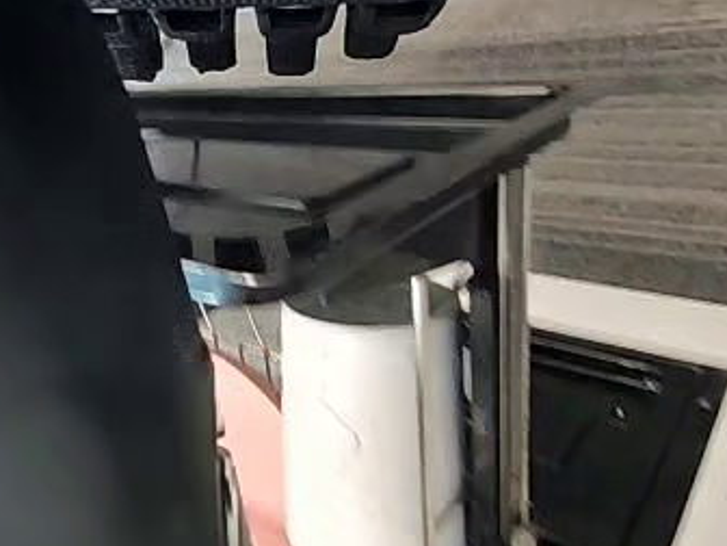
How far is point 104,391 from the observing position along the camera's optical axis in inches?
2.43

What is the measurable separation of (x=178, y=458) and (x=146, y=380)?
1.1 cm

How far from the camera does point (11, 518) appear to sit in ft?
0.199

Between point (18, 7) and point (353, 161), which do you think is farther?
point (353, 161)

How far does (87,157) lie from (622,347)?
60.6cm

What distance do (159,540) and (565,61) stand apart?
2.238ft

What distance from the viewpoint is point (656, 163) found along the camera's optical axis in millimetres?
669

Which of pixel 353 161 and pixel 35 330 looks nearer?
pixel 35 330

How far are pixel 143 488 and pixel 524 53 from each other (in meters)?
0.698

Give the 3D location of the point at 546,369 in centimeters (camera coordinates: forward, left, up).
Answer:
(58.4, -14.5, -7.7)

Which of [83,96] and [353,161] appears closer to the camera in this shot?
[83,96]

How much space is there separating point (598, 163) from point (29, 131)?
2.305ft

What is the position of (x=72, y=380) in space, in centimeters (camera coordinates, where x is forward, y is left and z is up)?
(5.9, 2.7, -1.0)

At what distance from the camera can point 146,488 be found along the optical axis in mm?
69

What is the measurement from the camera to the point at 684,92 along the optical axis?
0.633 metres

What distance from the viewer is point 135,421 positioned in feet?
0.216

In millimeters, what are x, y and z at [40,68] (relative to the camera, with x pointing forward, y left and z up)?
(51, 28, 17)

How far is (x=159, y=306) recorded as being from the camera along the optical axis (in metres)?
0.067

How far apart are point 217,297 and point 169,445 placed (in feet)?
0.172

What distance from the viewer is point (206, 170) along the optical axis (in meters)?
0.214

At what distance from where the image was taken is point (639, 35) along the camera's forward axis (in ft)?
2.075
